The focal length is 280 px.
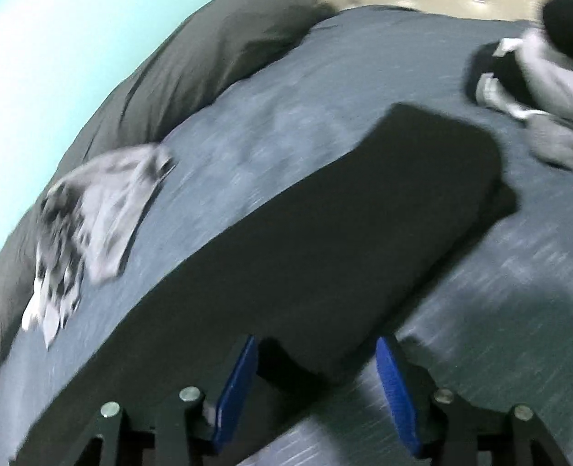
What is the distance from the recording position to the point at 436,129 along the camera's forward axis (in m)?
0.171

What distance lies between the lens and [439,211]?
0.142 m

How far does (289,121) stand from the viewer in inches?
13.97

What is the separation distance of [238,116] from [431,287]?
16.61 inches

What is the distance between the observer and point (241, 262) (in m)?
0.181

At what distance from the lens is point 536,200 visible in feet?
0.405

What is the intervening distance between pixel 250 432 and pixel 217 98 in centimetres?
69.2

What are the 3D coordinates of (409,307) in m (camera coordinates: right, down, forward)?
(0.065, 0.038, 0.134)

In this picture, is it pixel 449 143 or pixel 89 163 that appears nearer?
pixel 449 143

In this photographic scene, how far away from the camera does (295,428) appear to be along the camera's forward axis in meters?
0.123

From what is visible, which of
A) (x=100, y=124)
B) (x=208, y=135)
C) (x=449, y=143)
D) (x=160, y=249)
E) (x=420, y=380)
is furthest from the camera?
(x=100, y=124)

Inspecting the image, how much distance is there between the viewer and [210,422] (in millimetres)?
63

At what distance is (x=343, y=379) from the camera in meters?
0.128

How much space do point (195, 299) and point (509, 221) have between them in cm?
20.6

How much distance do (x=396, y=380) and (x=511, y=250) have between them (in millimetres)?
104

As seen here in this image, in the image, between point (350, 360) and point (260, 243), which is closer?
point (350, 360)

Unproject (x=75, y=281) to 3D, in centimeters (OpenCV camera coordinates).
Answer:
(-41.6, 7.6, 42.9)

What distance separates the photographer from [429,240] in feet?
0.445

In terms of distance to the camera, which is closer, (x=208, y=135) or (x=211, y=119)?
(x=208, y=135)

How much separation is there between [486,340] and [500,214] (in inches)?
3.08

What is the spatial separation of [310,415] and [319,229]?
108mm

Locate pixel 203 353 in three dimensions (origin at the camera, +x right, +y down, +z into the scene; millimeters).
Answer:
(-52, 72, 155)

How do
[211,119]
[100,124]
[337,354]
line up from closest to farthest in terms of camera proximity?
[337,354] < [211,119] < [100,124]
